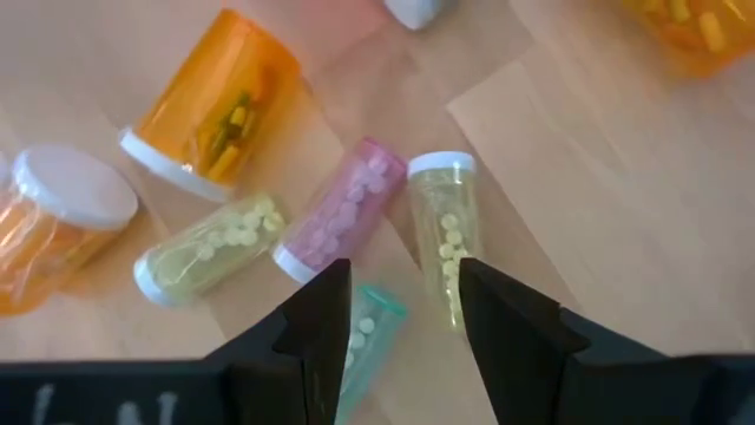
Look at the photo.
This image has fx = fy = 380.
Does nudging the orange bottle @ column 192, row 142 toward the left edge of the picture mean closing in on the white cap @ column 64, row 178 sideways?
yes
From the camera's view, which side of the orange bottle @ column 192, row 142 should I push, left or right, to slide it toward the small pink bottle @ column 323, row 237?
left
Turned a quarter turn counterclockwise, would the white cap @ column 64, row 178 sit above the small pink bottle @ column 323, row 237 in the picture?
no
